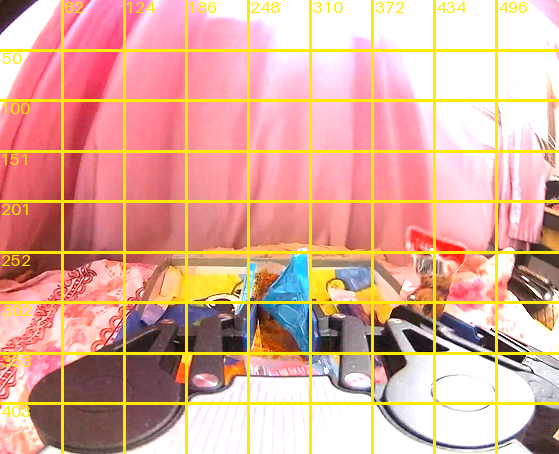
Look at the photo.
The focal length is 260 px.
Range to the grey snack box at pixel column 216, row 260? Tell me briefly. Maybe 403 mm.
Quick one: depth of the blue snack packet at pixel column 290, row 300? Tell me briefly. About 134 mm from the camera.
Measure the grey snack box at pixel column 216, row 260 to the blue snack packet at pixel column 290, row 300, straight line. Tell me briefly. approx 290 mm
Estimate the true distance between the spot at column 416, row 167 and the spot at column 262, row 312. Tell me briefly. Roughly 456 mm.
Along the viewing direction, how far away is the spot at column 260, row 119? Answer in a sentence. The spot at column 260, row 119 sits about 451 mm away.
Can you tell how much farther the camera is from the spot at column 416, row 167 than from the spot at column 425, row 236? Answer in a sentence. Depth difference is 259 mm.
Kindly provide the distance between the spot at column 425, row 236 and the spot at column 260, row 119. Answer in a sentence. I'd say 383 mm.
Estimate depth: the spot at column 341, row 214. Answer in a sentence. I'd say 547 mm.
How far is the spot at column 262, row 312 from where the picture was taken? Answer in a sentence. It's 134 mm away.
